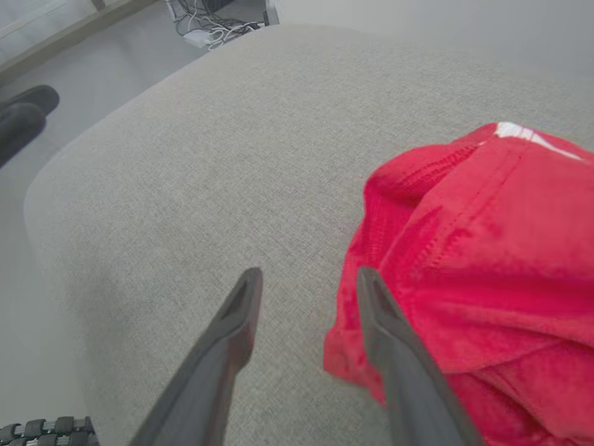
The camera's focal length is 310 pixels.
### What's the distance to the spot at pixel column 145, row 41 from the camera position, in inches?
85.0 in.

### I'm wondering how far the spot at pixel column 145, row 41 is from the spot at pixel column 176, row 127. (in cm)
230.6 cm.

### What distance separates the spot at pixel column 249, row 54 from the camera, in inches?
17.5 in.

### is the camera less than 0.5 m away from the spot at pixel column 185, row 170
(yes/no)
Yes.

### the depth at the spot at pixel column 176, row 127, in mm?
353 mm.

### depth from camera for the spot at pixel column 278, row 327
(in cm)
17.5 cm.

